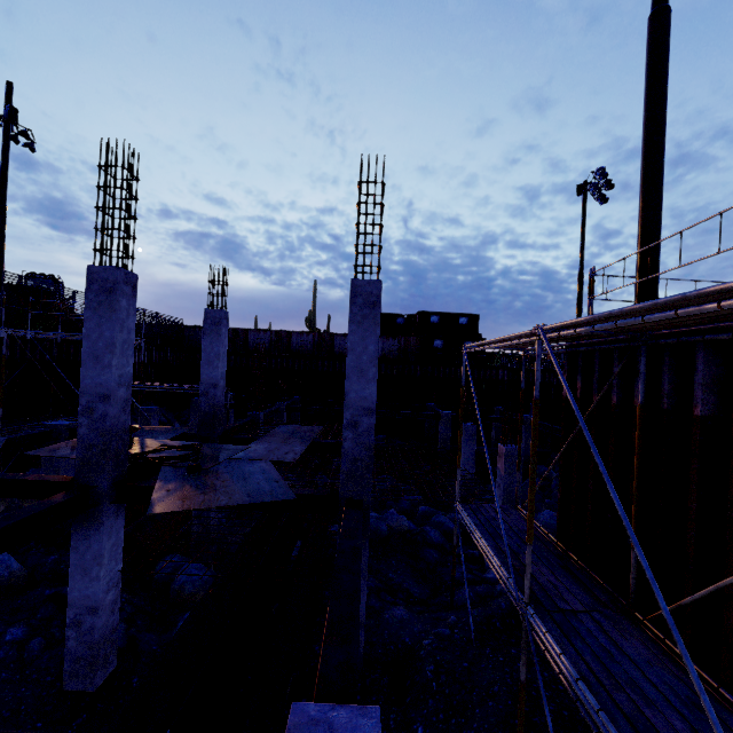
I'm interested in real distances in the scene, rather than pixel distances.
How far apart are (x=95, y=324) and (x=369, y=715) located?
750cm

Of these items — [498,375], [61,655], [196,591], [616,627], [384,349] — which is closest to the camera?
[616,627]

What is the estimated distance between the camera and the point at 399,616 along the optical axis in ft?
28.3

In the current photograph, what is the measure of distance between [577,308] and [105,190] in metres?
23.8

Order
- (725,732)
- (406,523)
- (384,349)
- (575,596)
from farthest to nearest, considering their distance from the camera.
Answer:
(384,349), (406,523), (575,596), (725,732)

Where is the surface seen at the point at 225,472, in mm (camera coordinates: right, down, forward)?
(-3112, 2331, 8062)

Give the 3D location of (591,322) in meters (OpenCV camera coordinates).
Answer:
(2.77, -0.54, 4.51)

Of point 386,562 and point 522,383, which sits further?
point 386,562

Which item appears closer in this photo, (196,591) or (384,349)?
(196,591)

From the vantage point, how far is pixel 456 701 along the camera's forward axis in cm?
611

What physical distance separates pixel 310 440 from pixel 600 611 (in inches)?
336

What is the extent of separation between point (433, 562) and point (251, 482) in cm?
757

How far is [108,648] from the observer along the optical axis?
7.21 meters

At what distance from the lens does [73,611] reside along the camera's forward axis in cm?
690

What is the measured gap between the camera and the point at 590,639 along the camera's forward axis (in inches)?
181

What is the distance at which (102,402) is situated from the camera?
22.7ft

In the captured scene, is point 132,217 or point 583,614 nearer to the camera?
point 583,614

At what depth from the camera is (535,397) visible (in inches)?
205

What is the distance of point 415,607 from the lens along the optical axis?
9.46m

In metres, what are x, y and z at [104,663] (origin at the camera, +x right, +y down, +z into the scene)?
(-5.10, 5.79, 7.14)

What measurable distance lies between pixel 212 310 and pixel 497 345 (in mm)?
9156

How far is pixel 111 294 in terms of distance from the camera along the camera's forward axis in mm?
6938

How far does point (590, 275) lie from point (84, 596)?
11.7 metres
